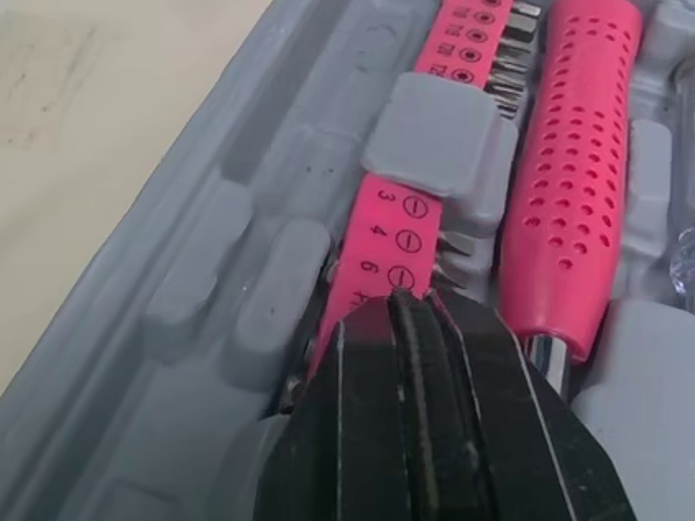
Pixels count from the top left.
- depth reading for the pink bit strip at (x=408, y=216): 11.9cm
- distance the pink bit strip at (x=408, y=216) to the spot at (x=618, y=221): 4.1cm
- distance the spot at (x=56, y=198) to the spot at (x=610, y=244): 11.0cm
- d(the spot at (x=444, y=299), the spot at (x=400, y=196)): 3.2cm
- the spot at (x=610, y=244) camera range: 11.6cm
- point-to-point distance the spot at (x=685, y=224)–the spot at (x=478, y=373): 8.5cm
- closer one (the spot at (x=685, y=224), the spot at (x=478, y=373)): the spot at (x=478, y=373)
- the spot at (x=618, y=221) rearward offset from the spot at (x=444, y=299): 2.8cm
